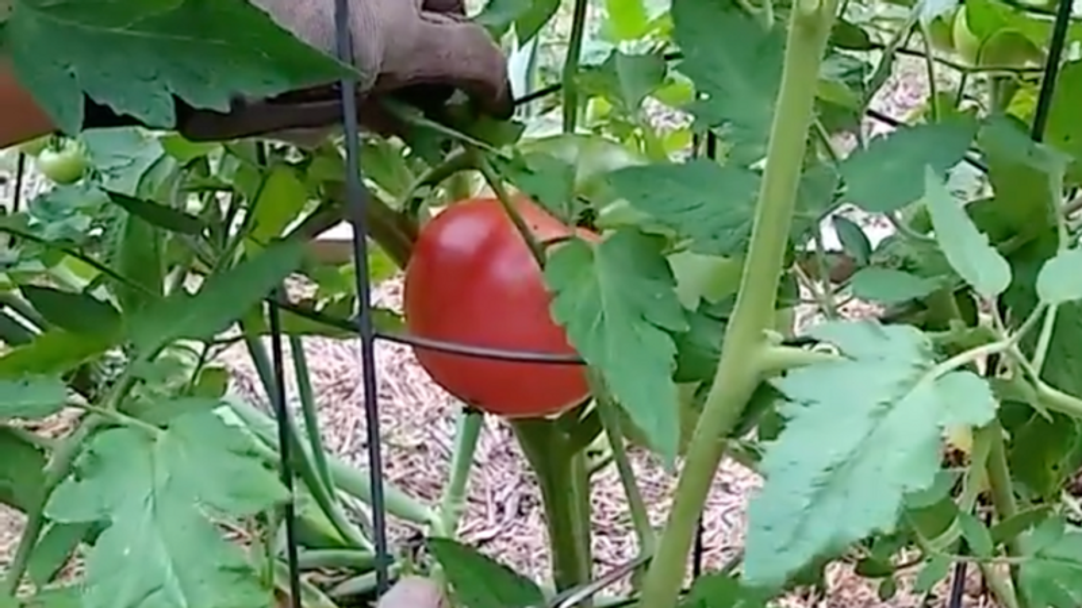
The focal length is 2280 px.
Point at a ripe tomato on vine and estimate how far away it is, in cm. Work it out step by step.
Pixel: (490, 308)
Edges: (455, 203), (528, 416)
Apparent size = sqrt((528 - 455)^2 + (416 - 203)^2) = 225 px
Physical size: about 8.4 cm
Depth = focal length * physical size / apparent size = 2280 * 8.4 / 225 = 85.1 cm
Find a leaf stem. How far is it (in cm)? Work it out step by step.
Pixel: (306, 457)
Edges: (241, 322), (355, 546)
Apparent size = sqrt((355 - 241)^2 + (546 - 322)^2) = 251 px
Physical size: about 11.7 cm
Depth = focal length * physical size / apparent size = 2280 * 11.7 / 251 = 106.3 cm
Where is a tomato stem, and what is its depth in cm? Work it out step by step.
Pixel: (624, 465)
Edges: (594, 372), (651, 554)
Apparent size = sqrt((651 - 594)^2 + (554 - 372)^2) = 191 px
Physical size: about 7.2 cm
Depth = focal length * physical size / apparent size = 2280 * 7.2 / 191 = 85.9 cm
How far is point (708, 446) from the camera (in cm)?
72.0
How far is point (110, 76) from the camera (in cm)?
66.6
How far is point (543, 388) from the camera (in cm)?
85.8
